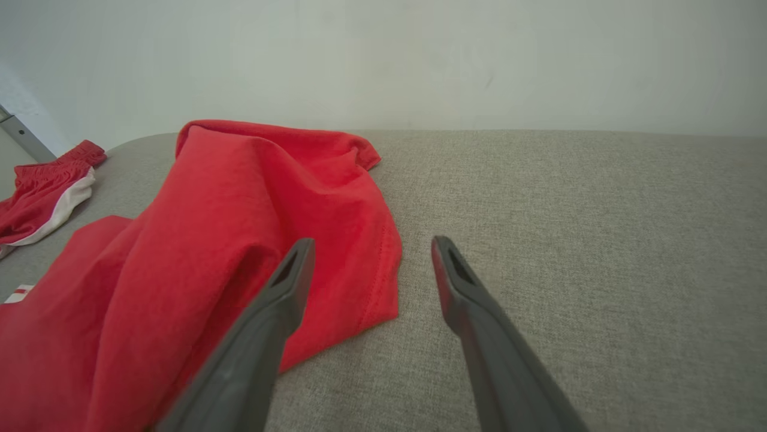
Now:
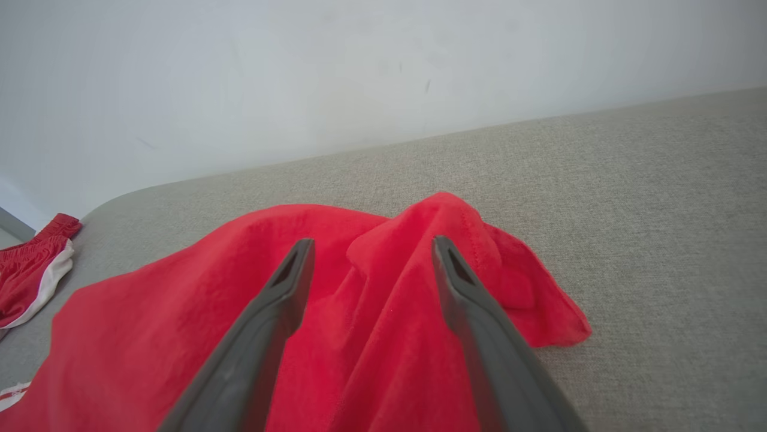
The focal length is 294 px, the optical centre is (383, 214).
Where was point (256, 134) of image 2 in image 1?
[298, 98]
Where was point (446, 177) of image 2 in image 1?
[512, 171]
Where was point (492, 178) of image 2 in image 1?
[566, 181]
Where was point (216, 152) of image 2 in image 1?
[252, 110]
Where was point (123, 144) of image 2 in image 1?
[160, 85]
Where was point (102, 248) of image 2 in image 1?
[124, 182]
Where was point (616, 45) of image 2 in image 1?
[701, 71]
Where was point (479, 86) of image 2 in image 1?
[545, 88]
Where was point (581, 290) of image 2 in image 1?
[674, 319]
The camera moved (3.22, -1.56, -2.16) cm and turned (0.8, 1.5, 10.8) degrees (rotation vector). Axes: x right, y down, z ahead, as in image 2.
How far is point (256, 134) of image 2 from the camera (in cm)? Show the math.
Same point in image 1: (298, 98)
Lens distortion: small
Without the rotation = (298, 98) rotated by (-0.8, -1.5, -10.8) degrees = (270, 120)
Shift in x = 270 - 256 = 14 px
Pixels from centre = 270 - 383 = -113 px
Depth = (focal length * move right - pixels from centre * move ahead) / shift = (294 * 3.22 - (-113) * (-2.16)) / 14 = (946.68 - 244.08) / 14 = 702.6 / 14 = 50.2 cm
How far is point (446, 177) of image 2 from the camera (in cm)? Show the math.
Same point in image 1: (512, 171)
Lens distortion: small
Without the rotation = (512, 171) rotated by (-0.8, -1.5, -10.8) degrees = (493, 153)
Shift in x = 493 - 446 = 47 px
Pixels from centre = 493 - 383 = 110 px
Depth = (focal length * move right - pixels from centre * move ahead) / shift = (294 * 3.22 - 110 * (-2.16)) / 47 = (946.68 - (-237.6)) / 47 = 1184.28 / 47 = 25.2 cm
